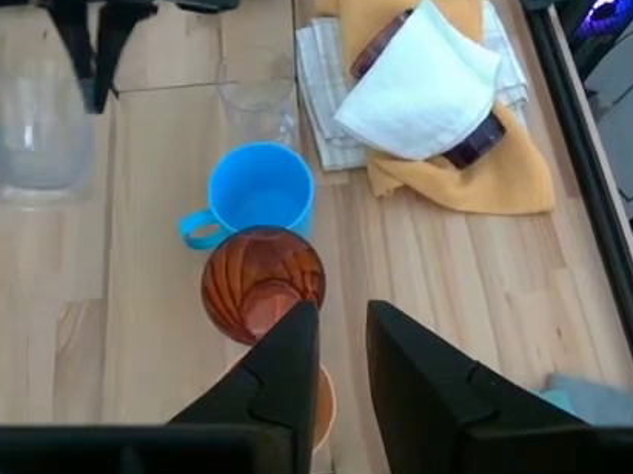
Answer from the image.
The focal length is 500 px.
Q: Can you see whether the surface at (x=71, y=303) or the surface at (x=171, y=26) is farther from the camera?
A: surface at (x=171, y=26)
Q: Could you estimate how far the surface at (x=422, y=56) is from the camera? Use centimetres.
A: 48.8
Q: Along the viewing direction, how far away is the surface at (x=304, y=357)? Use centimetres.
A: 7.8
